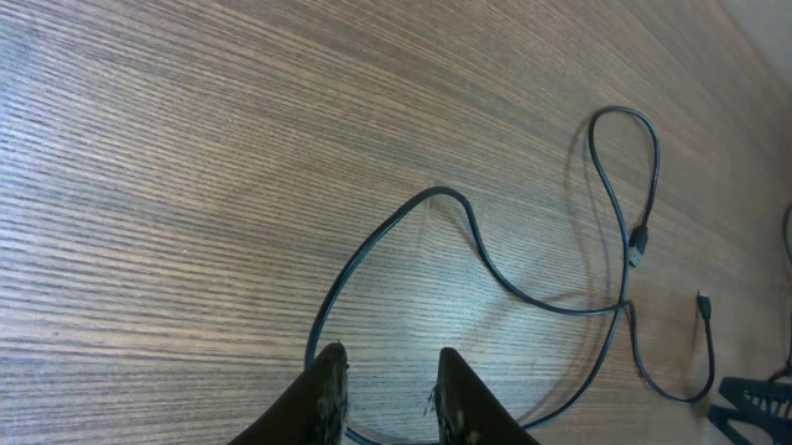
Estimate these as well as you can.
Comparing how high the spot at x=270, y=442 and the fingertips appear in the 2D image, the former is lower.
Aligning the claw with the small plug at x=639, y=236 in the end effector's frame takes 0.19 m right and 0.07 m down.
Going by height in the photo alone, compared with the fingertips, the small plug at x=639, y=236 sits higher.
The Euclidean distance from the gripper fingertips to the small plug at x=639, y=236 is 0.29 m.
